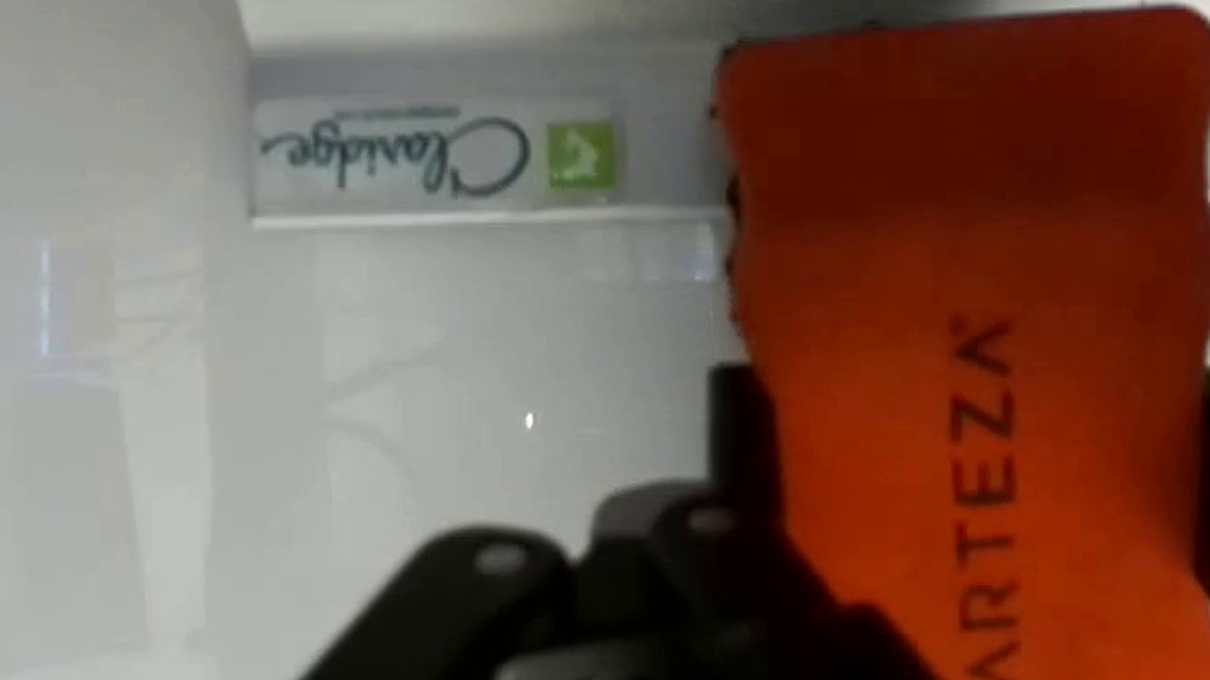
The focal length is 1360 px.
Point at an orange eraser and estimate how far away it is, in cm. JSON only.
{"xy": [978, 238], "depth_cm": 14.8}
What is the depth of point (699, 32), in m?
0.19
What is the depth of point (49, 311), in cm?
20.6
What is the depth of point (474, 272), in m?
0.20
